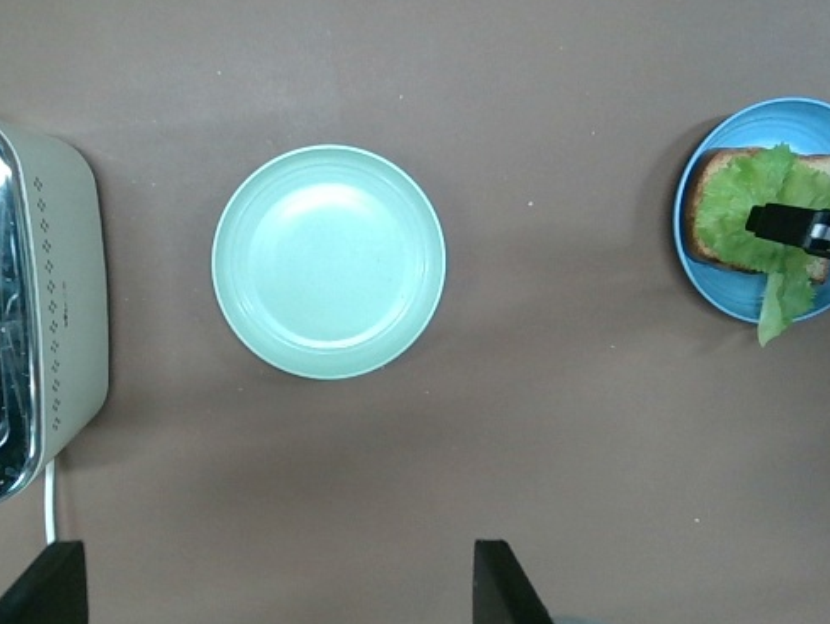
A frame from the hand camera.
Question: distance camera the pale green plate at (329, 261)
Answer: 57.6 centimeters

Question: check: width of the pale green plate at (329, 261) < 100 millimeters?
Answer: no

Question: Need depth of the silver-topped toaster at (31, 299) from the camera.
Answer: 40.1 centimeters

